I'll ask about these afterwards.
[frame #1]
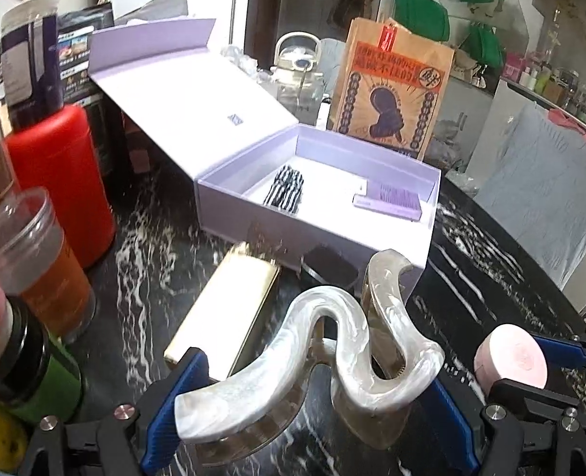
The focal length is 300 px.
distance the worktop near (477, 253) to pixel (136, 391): 39.6 centimetres
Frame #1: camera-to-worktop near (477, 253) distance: 32.6 centimetres
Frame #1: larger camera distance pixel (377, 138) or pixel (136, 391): pixel (377, 138)
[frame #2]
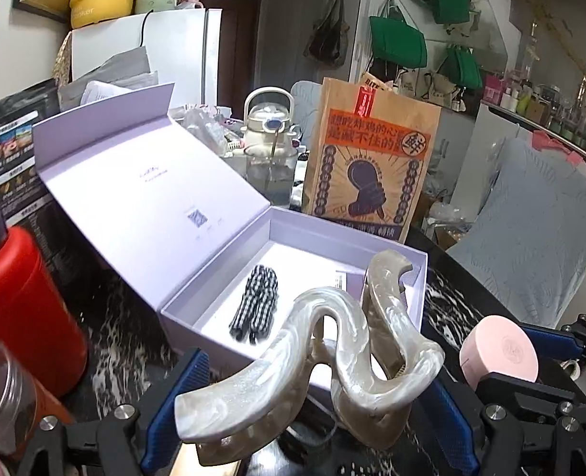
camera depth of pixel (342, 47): 185.2 centimetres
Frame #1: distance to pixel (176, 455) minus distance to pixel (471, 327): -9.7 centimetres
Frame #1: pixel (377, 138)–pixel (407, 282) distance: 27.6 centimetres
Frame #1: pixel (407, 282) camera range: 22.1 centimetres
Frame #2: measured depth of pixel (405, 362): 9.0 centimetres
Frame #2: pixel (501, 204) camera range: 74.8 centimetres
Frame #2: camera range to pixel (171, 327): 24.2 centimetres
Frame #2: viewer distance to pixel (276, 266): 38.4 centimetres
